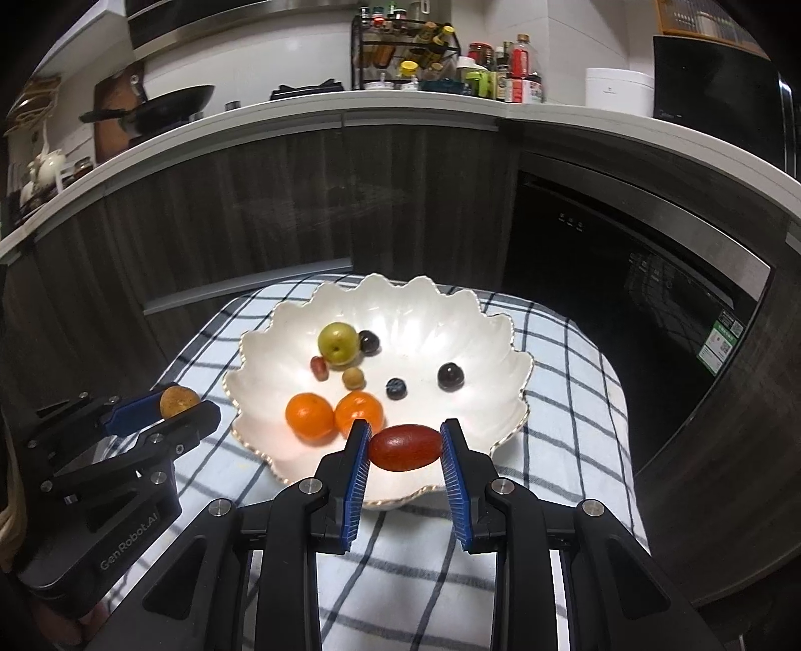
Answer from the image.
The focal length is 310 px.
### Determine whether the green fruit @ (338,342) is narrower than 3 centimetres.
No

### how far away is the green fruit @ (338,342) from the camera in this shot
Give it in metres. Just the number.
0.327

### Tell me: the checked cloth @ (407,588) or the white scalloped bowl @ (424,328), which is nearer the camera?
checked cloth

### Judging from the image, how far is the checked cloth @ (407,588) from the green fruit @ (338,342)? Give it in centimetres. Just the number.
24.8

